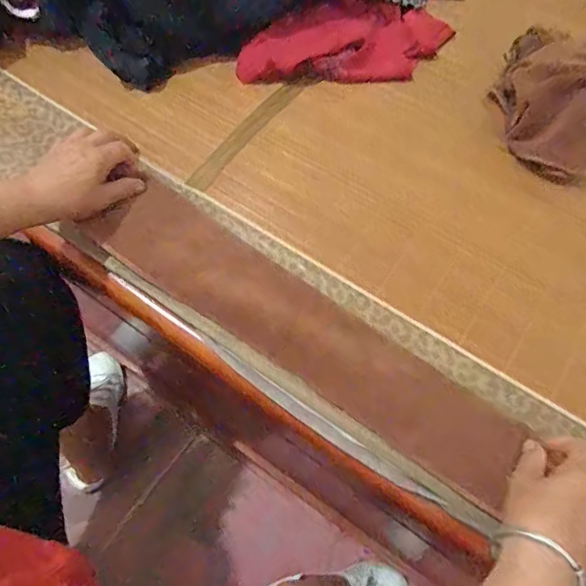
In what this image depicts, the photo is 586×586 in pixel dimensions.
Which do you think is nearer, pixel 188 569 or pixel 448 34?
pixel 448 34

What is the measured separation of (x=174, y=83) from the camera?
608 millimetres

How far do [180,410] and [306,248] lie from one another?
485mm

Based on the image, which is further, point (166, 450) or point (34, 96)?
point (166, 450)

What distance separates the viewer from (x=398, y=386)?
0.437m

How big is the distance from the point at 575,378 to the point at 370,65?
45.9cm

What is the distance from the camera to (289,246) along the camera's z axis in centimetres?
51.7

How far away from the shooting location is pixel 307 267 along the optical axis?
1.654 feet

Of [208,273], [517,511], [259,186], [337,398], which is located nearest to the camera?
[517,511]

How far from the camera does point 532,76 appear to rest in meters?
0.570

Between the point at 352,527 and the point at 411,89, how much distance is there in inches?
27.47

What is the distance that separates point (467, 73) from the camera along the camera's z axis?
0.674 meters

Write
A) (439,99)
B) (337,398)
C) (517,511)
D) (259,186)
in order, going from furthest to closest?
(439,99) > (259,186) > (337,398) > (517,511)

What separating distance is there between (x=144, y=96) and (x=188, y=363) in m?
0.475

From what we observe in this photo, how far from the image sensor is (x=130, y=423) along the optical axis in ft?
2.785

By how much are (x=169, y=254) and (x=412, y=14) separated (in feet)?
1.711

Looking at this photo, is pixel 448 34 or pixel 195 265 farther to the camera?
pixel 448 34

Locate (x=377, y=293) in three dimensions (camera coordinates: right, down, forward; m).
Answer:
(0.088, 0.001, 0.493)

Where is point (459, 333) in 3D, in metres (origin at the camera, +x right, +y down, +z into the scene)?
(0.168, 0.041, 0.476)

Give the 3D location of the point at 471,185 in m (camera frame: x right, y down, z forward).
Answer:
(0.219, -0.132, 0.580)

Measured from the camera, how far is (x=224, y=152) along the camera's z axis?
57.3cm

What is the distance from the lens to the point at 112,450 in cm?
82.7

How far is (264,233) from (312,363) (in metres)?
0.160
